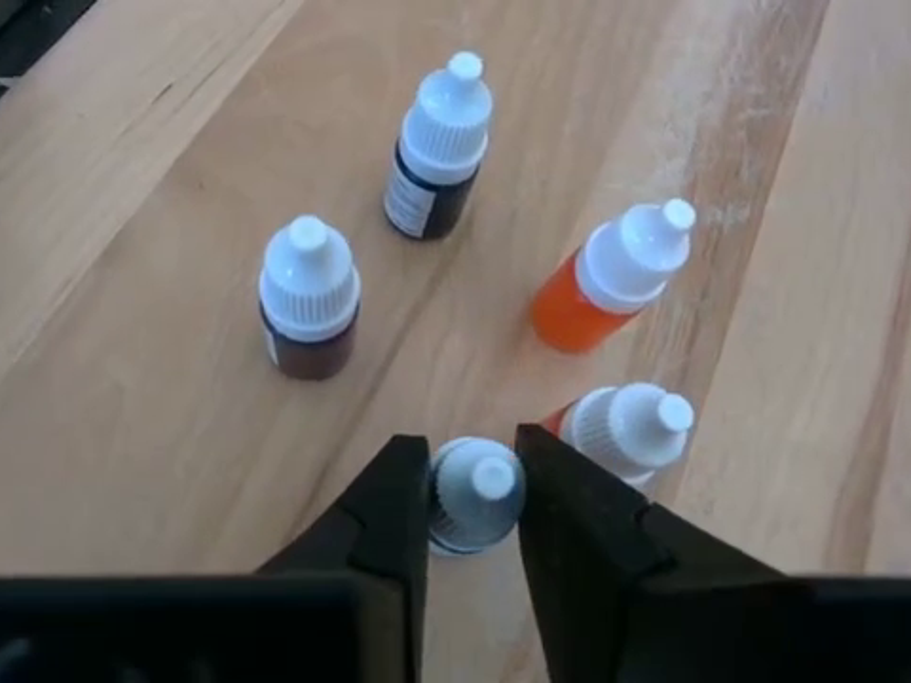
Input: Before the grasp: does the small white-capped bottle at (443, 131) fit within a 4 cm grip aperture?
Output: Yep
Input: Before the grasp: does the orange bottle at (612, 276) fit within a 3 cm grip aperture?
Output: Yep
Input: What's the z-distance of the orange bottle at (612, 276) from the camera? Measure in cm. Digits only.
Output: 11.7
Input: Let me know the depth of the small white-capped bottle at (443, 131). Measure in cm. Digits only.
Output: 11.7
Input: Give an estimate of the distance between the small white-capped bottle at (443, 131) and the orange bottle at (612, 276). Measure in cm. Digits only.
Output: 4.2
